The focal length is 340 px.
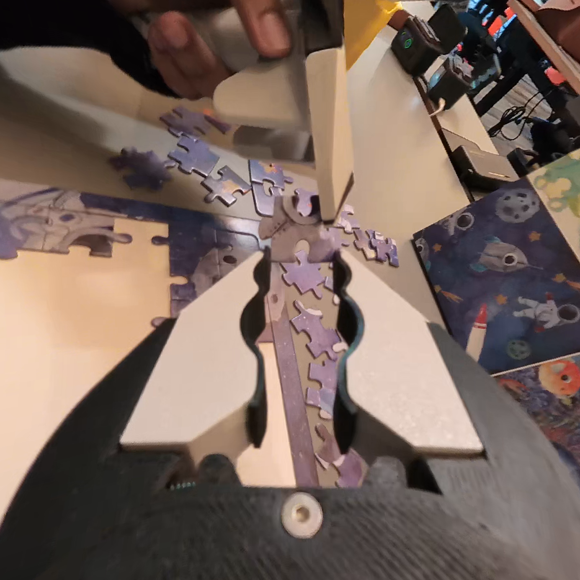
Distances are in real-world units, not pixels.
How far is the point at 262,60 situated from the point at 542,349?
282 mm

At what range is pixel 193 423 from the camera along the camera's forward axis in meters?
0.068

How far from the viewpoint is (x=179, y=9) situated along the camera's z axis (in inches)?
7.12

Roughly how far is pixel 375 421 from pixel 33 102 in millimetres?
278

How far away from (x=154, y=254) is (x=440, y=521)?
0.202 meters

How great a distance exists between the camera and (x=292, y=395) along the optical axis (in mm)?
212

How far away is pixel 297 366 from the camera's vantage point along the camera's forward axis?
8.76 inches

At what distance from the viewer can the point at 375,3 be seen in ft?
1.107

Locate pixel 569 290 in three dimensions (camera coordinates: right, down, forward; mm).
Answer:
(219, 0, 254)

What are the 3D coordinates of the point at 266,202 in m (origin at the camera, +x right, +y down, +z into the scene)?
(-0.018, -0.072, 0.276)

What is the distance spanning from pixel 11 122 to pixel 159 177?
0.278 feet

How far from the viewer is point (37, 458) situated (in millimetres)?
64

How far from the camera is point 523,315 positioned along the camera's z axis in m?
0.271

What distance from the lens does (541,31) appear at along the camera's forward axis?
1.555 metres

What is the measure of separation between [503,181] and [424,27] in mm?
290

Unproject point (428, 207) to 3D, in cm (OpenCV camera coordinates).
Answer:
(16.8, -9.9, 39.5)

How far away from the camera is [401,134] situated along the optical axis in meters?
0.450
